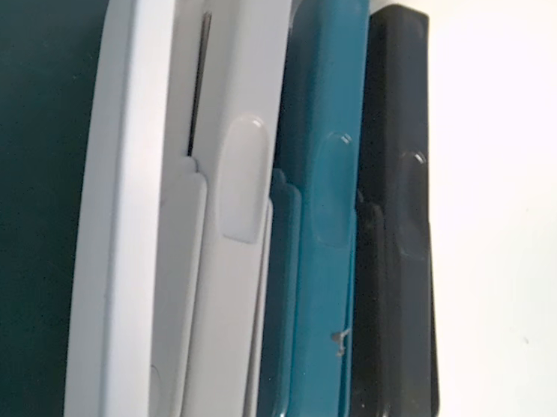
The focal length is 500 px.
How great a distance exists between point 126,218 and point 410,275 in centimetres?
11.7

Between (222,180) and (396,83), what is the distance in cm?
7.5

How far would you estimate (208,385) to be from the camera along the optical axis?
0.13 m

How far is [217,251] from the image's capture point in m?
0.13

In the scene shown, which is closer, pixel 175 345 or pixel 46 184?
pixel 175 345

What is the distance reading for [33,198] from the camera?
14.3 cm

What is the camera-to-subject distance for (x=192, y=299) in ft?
0.41

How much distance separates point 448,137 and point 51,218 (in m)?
0.17

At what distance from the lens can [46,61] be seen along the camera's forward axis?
149 mm

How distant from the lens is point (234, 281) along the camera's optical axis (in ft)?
0.44

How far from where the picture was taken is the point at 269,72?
14.7 centimetres

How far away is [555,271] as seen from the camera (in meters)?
0.28

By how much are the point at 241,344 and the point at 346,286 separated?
0.125ft

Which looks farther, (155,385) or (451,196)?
(451,196)

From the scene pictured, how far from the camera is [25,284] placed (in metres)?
0.14

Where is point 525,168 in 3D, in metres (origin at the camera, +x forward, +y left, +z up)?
(0.271, -0.102, 0.017)

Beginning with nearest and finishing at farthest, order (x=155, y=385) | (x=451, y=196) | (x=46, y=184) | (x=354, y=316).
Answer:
(x=155, y=385)
(x=46, y=184)
(x=354, y=316)
(x=451, y=196)

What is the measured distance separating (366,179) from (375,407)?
0.07 metres

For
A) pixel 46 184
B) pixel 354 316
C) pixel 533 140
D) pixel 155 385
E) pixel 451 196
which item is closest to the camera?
pixel 155 385

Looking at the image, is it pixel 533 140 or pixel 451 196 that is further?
pixel 533 140

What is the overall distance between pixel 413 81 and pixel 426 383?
90mm

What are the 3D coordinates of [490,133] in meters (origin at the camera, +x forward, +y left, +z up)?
(0.256, -0.084, 0.030)

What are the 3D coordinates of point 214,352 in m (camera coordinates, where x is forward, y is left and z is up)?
(0.128, 0.017, -0.034)
